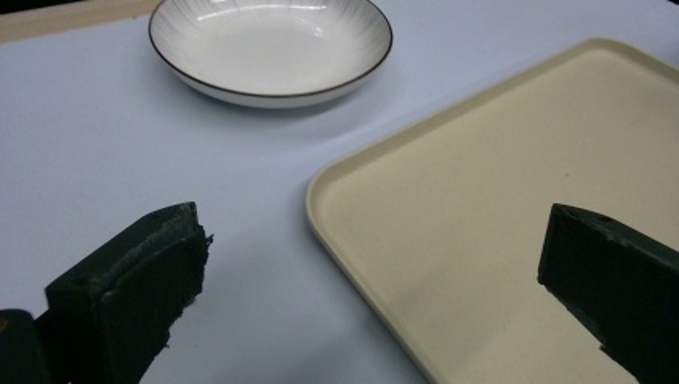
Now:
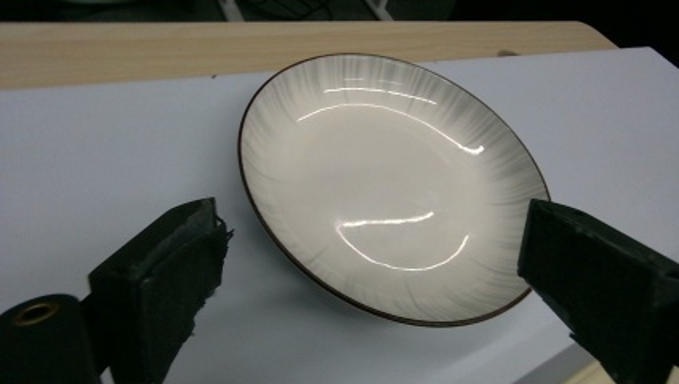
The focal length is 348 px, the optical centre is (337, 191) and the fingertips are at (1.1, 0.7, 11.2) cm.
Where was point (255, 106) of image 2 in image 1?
[159, 11]
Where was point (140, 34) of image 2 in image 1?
[73, 10]
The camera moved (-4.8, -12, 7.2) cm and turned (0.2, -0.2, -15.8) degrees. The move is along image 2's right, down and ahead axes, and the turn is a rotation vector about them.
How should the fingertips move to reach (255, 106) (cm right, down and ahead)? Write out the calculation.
In image 1: (159, 11)
Lens distortion: small
Corrected for the turn = (159, 11) rotated by (-0.2, 0.2, 15.8) degrees = (216, -29)
Disparity in y = -29 - 106 = -135 px
Pixels from centre = -29 - 191 = -220 px
Depth = (focal length · move down - pixels from centre · move ahead) / disparity = (348 · (-12) - (-220) · 7.2) / (-135) = (-4176 - (-1584)) / (-135) = -2592 / (-135) = 19.2 cm
Right of the camera = (x - centre x) · depth / focal length = (255 - 337) · 19.2 / 348 = -4.5 cm
Down from the camera = (y - centre y) · depth / focal length = (106 - 191) · 19.2 / 348 = -4.7 cm
Offset = (right, down, depth) - fingertips = (-4.5, -4.7, 19.2) - (1.1, 0.7, 11.2) = (-5.6, -5.4, 8.0) cm
Between the fingers? no
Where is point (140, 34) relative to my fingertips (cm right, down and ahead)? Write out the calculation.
In image 1: (73, 10)
Lens distortion: small
Corrected for the turn = (73, 10) rotated by (-0.2, 0.2, 15.8) degrees = (134, -53)
Disparity in y = -53 - 34 = -87 px
Pixels from centre = -53 - 191 = -244 px
Depth = (focal length · move down - pixels from centre · move ahead) / disparity = (348 · (-12) - (-244) · 7.2) / (-87) = (-4176 - (-1756.8)) / (-87) = -2419.2 / (-87) = 27.8 cm
Right of the camera ≈ -16.0 cm
Down from the camera ≈ -12.7 cm
Offset = (right, down, depth) - fingertips = (-16.0, -12.7, 27.8) - (1.1, 0.7, 11.2) = (-17.1, -13.4, 16.6) cm
Between the fingers? no
